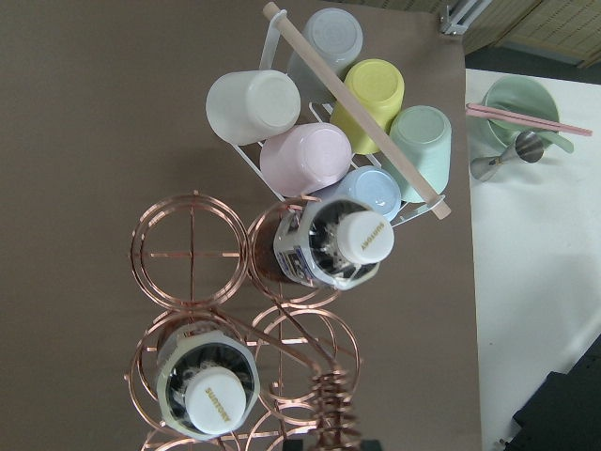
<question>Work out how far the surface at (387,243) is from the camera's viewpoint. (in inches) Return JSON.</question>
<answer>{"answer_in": 11.8}</answer>
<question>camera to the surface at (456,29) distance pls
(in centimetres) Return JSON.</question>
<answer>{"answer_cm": 61.5}</answer>
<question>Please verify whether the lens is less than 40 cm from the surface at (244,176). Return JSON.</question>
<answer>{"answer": false}</answer>
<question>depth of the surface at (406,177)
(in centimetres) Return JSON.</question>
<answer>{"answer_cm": 40.5}</answer>
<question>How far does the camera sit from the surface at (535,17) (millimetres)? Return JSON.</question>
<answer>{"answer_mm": 1309}</answer>
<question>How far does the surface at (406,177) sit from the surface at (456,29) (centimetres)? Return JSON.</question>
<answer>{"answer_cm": 33.7}</answer>
